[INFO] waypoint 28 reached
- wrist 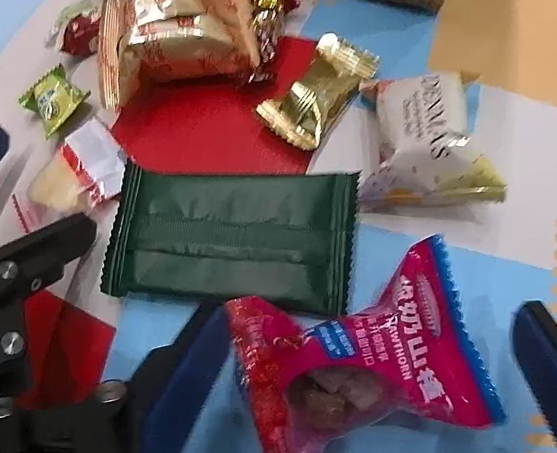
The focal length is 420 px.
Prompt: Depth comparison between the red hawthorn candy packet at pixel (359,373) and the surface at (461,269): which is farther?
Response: Probably the surface at (461,269).

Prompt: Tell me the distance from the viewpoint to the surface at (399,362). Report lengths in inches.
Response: That's 3.9 inches.

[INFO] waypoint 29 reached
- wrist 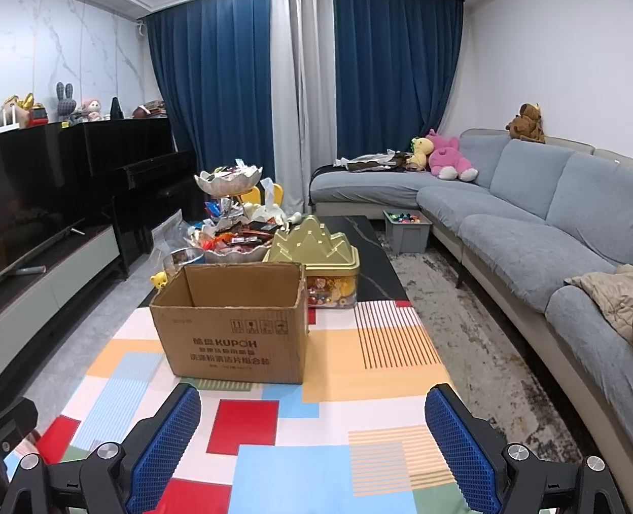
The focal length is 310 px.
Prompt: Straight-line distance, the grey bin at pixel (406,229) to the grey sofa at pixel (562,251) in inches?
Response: Around 41.1 inches, point to point.

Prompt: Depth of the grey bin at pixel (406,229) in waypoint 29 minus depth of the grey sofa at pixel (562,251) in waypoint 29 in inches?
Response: The gap is 37.8 inches.

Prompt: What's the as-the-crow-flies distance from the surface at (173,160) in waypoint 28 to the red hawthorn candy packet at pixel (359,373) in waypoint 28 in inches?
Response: It's about 4.5 inches.

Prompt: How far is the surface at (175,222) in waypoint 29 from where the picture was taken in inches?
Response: About 33.8 inches.

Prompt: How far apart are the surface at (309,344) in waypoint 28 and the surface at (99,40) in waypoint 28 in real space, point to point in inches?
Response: That's roughly 6.3 inches.

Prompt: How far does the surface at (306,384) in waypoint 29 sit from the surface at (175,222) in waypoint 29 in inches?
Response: Just about 25.1 inches.

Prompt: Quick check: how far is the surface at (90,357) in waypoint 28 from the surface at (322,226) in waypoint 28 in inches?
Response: Roughly 4.0 inches.

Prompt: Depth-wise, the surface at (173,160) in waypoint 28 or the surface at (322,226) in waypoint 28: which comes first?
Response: The surface at (322,226) in waypoint 28 is nearer the lens.

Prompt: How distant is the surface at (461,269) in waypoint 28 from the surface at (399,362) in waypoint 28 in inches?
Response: About 2.2 inches, straight-line.

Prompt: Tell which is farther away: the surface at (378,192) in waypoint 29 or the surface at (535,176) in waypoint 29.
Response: The surface at (378,192) in waypoint 29 is the more distant one.

